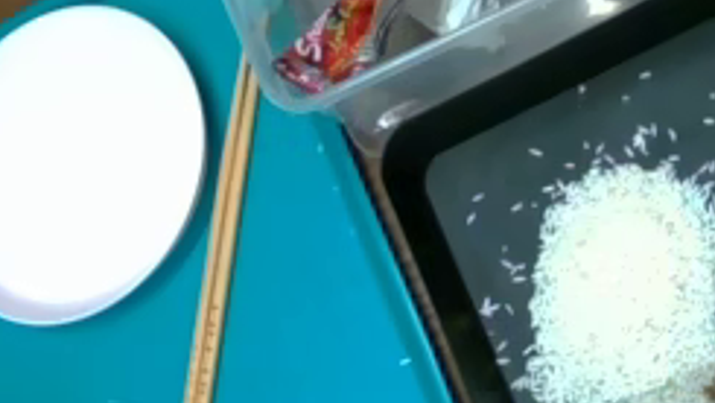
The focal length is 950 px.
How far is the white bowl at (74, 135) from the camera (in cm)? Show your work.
Physical size ~ 18.8 cm
Opposite edges: (65, 10), (65, 322)
Apparent size = 322 - 10 = 312 px
Distance from the camera = focal length * physical size / apparent size = 950 * 18.8 / 312 = 57.2 cm
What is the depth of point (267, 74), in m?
0.430
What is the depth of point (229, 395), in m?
0.498
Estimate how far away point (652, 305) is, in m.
0.445
